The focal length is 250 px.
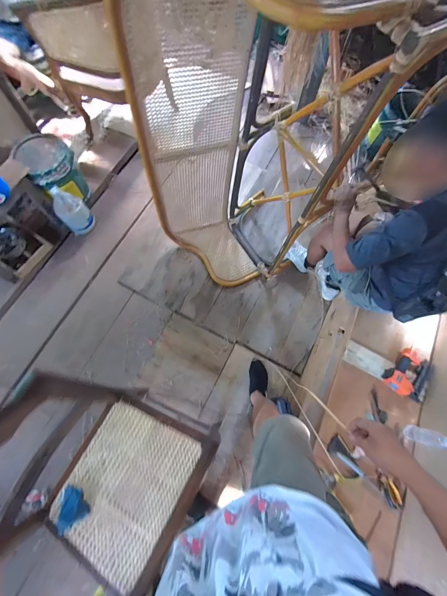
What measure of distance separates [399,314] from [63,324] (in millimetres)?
1645

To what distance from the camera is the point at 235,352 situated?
132.5 cm

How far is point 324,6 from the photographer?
43.8 centimetres

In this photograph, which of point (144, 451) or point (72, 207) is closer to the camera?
point (144, 451)

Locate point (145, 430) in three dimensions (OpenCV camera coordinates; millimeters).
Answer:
(-264, 451, 839)

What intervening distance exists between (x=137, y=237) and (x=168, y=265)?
0.949ft

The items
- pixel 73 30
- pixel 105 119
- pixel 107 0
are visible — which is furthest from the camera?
pixel 105 119

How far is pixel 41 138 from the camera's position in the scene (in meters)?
1.310

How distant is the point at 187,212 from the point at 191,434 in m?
1.090

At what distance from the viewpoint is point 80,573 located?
1.035 meters

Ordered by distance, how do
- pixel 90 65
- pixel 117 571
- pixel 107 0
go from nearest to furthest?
pixel 107 0, pixel 117 571, pixel 90 65

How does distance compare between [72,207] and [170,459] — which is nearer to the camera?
[170,459]

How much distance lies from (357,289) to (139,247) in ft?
3.947

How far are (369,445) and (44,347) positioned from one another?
5.016ft

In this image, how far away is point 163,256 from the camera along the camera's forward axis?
147.6cm

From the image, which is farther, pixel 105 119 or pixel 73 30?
pixel 105 119

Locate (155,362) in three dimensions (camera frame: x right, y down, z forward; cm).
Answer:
(-36.1, 34.2, 131.9)

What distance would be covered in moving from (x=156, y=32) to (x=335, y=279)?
104.8 cm

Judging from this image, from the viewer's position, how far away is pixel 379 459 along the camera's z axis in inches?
17.76

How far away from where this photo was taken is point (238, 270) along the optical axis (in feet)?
4.740

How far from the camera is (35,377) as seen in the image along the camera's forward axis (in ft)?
1.653

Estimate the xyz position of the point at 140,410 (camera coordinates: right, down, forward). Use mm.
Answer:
(-289, 392, 859)

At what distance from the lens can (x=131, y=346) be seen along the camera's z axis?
1345 mm
